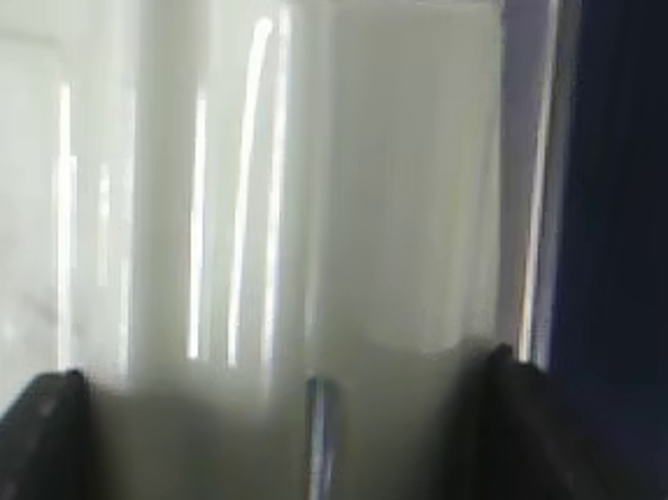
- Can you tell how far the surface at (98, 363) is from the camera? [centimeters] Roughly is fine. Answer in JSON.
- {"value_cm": 11}
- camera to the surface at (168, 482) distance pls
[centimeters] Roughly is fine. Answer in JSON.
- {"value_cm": 10}
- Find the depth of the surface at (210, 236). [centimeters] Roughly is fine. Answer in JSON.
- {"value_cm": 10}
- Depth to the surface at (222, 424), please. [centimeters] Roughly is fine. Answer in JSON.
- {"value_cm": 10}
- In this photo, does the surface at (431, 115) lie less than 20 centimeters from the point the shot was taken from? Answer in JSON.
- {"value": true}
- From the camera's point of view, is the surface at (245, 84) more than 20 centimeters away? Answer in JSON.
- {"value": false}
